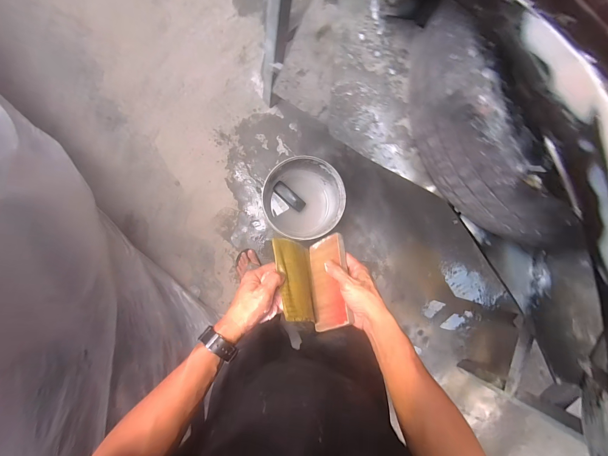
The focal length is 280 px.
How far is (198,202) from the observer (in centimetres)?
127.4

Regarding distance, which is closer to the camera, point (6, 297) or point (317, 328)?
point (317, 328)

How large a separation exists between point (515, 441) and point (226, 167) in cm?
189.1

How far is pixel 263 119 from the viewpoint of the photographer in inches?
50.79

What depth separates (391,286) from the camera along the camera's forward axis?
133.0 centimetres

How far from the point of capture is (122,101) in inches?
47.73

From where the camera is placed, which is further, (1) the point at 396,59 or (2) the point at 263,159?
(2) the point at 263,159

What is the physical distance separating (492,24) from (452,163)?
183mm

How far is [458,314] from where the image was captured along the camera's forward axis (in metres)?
1.394

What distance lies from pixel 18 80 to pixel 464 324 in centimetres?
222.7

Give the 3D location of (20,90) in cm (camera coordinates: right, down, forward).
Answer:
(-114.0, -55.2, 114.4)

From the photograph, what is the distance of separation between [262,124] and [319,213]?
48.9 cm

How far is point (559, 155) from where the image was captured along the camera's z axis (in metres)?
0.304

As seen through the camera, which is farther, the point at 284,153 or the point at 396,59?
the point at 284,153

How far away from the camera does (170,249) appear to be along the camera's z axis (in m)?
1.253

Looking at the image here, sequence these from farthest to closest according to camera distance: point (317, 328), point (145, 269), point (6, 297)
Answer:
point (145, 269)
point (6, 297)
point (317, 328)

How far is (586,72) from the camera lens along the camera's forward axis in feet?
0.842

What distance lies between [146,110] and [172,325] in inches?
35.54

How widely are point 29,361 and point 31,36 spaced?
132.6cm

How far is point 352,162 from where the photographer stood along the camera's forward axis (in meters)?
1.293

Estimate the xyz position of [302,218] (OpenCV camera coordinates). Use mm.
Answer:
(-8, -41, 1214)

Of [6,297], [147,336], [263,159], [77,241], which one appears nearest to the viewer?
[6,297]

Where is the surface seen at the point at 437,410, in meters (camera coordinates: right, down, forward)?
(0.168, 0.229, 0.357)
